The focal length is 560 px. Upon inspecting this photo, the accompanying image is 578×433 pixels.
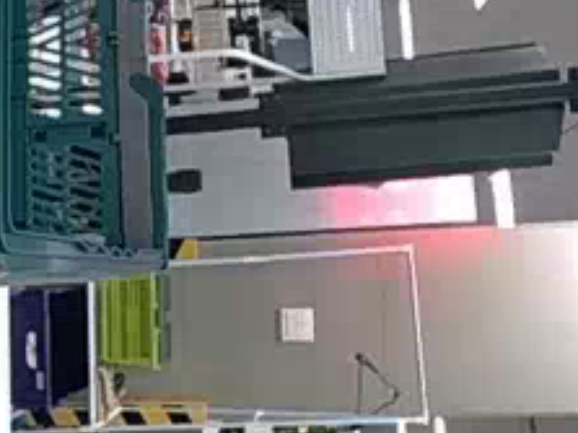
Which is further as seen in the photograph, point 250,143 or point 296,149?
point 250,143

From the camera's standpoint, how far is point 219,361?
7.122ft

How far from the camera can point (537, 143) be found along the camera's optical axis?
1.581 metres

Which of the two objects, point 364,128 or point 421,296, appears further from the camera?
point 421,296

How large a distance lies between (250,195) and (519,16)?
2514 mm

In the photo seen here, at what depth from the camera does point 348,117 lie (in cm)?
148.9

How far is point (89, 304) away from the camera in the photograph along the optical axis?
1862 mm

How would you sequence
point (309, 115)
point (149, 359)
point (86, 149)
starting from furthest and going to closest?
point (149, 359) → point (309, 115) → point (86, 149)

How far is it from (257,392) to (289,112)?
1.169m

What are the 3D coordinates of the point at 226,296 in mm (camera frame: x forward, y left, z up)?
(2200, 251, -315)

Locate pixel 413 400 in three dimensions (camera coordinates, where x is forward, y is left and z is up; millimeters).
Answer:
(2150, -444, -676)

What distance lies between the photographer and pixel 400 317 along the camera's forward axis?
2.190 m

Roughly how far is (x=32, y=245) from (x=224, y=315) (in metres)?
1.995

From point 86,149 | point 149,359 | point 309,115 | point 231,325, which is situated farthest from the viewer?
point 231,325

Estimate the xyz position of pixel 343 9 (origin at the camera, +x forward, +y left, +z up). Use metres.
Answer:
(1.591, -0.144, 0.577)

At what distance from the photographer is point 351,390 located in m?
2.157

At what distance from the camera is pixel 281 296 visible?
2.202 meters

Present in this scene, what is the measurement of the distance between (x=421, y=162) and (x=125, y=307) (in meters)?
1.069

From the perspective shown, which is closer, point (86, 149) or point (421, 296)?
point (86, 149)

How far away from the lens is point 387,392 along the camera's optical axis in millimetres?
2157

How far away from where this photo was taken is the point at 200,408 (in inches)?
83.14

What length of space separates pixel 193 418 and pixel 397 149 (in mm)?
1274

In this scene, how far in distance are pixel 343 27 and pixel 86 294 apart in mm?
1275
